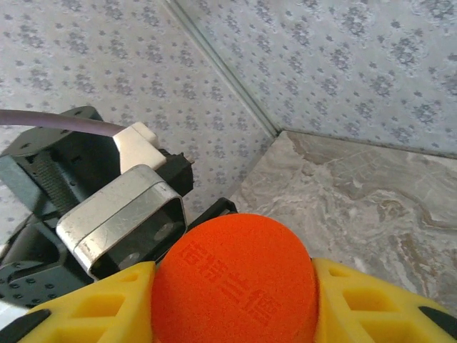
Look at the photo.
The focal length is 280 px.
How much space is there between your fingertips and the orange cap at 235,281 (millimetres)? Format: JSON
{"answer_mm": 15}
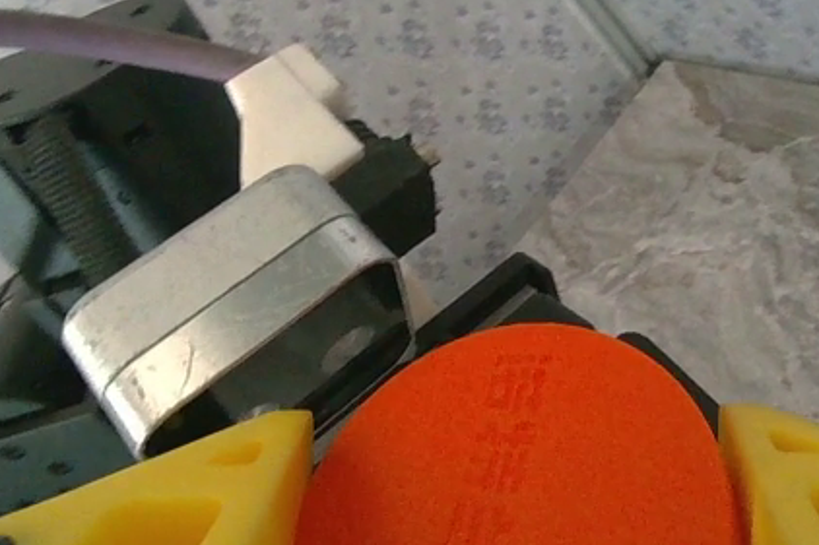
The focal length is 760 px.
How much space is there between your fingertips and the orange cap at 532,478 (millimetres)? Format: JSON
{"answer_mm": 11}
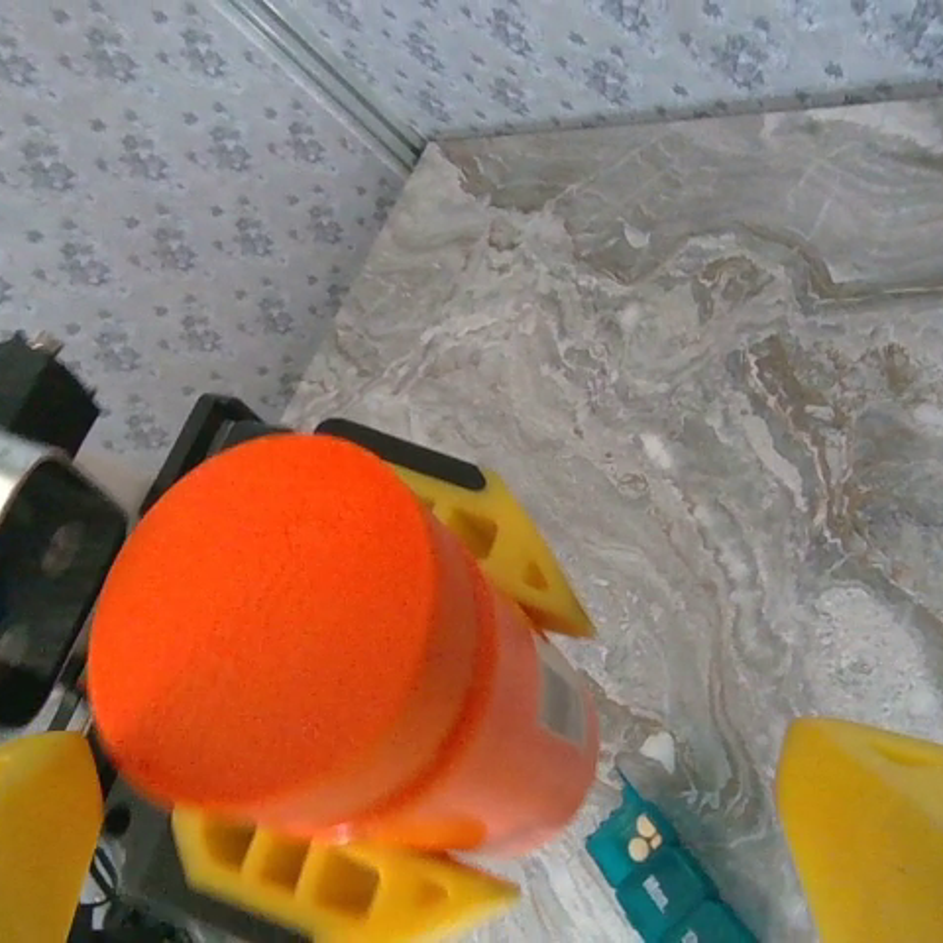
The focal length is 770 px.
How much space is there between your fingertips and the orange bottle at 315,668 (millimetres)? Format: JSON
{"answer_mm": 20}
